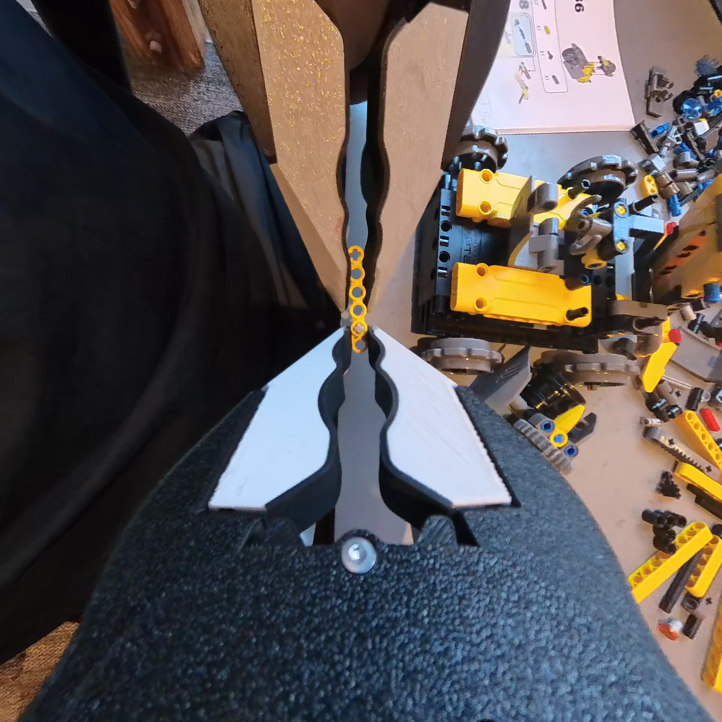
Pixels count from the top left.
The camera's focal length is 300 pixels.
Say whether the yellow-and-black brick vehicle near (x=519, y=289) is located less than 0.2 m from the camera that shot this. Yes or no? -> yes
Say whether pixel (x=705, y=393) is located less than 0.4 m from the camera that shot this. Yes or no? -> yes
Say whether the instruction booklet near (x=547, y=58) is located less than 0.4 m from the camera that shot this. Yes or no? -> yes
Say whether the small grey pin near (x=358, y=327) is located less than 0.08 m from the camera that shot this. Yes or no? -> no
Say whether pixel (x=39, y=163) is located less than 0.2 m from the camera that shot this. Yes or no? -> yes
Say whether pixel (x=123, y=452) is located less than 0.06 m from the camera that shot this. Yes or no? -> no
